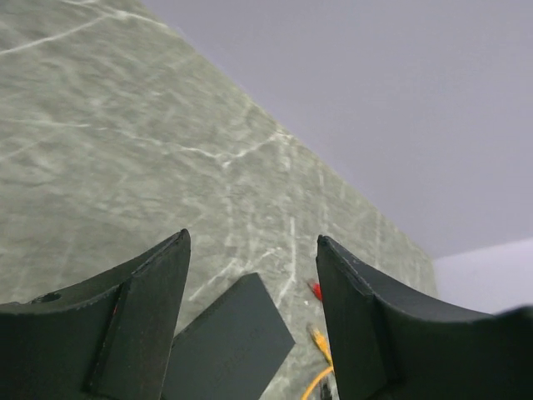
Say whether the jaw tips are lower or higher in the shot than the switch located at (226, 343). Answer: higher
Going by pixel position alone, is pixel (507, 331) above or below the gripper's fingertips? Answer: below
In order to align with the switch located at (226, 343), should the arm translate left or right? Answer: left
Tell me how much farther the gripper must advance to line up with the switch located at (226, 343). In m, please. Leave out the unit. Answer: 0.013
